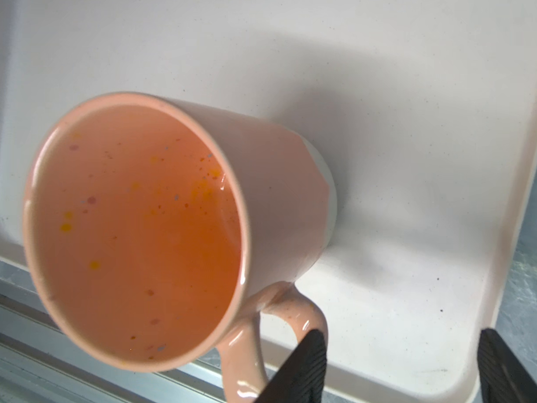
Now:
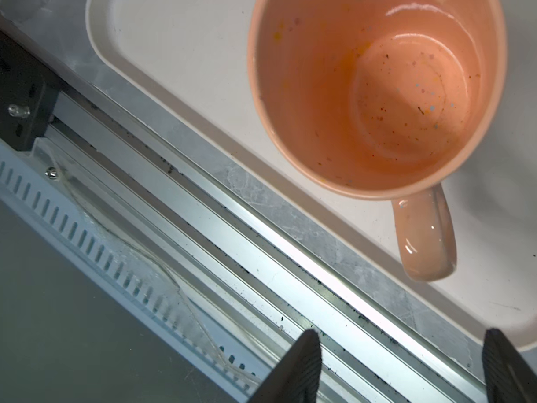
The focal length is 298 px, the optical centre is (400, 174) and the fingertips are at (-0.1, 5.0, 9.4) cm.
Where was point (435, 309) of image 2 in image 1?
out of view
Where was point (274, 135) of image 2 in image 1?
[74, 332]
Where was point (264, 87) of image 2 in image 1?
[53, 286]
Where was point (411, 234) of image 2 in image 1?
[249, 373]
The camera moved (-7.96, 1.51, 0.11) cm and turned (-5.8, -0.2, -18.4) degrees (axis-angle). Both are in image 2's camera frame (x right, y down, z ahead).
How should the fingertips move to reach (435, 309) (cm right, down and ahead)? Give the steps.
Same point in image 1: out of view, so can't triangulate
Depth ≈ 18.4 cm
Right of the camera ≈ 2.2 cm
Down from the camera ≈ 7.8 cm
Offset = (right, down, depth) − fingertips = (2.2, 7.8, 18.4) − (-0.1, 5.0, 9.4) = (2.3, 2.8, 9.0) cm
Is that point where the fingertips would close? no
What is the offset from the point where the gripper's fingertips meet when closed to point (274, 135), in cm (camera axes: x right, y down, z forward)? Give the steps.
Same point in image 1: (74, 332)
Lens distortion: small
Corrected for the turn = (74, 332) rotated by (5.8, 0.2, 18.4) degrees = (58, 190)
Parallax in x = 58 − 274 = -216 px
Pixels from centre = 58 − 400 = -342 px
Depth = (focal length × move right − pixels from centre × move ahead) ÷ parallax = (298 × (-7.96) − (-342) × 0.11) ÷ (-216) = (-2372.08 − (-37.62)) ÷ (-216) = -2334.46 ÷ (-216) = 10.8 cm
Right of the camera = (x − centre x) × depth ÷ focal length = (274 − 400) × 10.8 ÷ 298 = -4.6 cm
Down from the camera = (y − centre y) × depth ÷ focal length = (135 − 174) × 10.8 ÷ 298 = -1.4 cm
Offset = (right, down, depth) − fingertips = (-4.6, -1.4, 10.8) − (-0.1, 5.0, 9.4) = (-4.5, -6.4, 1.4) cm
Is that point where the fingertips would close? no
